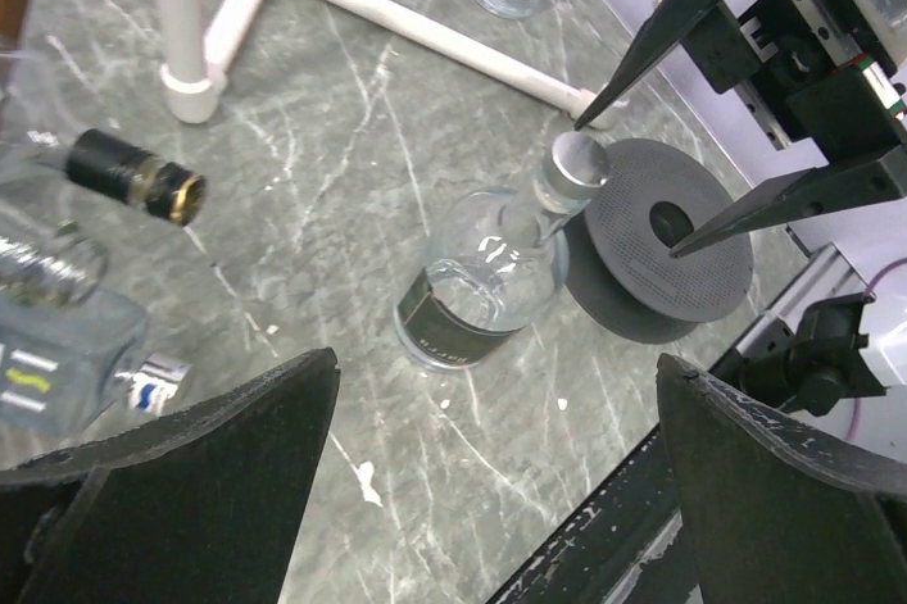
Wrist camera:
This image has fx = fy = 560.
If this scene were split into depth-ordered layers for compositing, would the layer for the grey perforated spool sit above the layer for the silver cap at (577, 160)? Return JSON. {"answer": "no"}
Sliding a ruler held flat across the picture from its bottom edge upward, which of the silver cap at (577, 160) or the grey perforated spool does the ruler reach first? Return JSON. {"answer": "the grey perforated spool"}
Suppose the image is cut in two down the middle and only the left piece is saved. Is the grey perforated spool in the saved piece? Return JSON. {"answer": "no"}
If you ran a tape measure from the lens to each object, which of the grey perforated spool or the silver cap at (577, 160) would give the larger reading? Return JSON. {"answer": "the grey perforated spool"}
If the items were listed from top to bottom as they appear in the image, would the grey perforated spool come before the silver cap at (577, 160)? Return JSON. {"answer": "no"}
